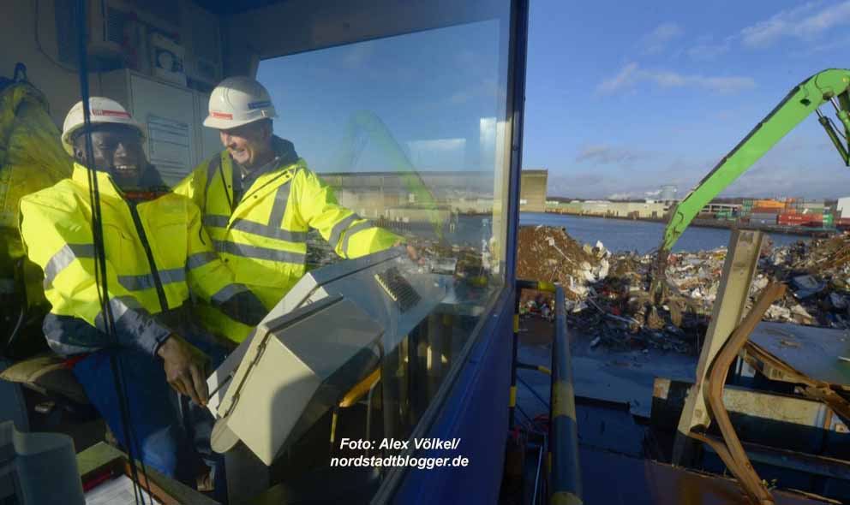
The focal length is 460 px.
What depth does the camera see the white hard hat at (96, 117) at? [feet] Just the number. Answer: 5.3
